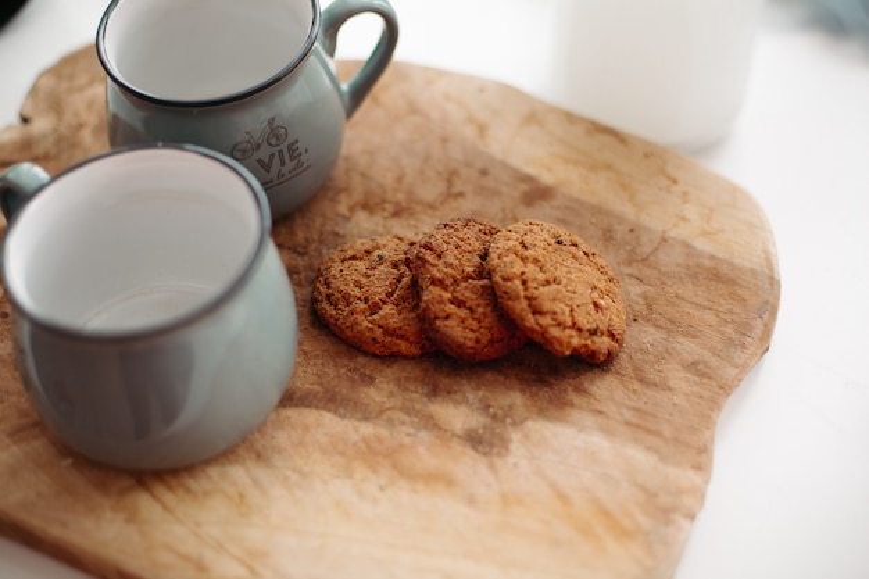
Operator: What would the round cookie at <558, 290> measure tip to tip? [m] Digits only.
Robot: 0.058
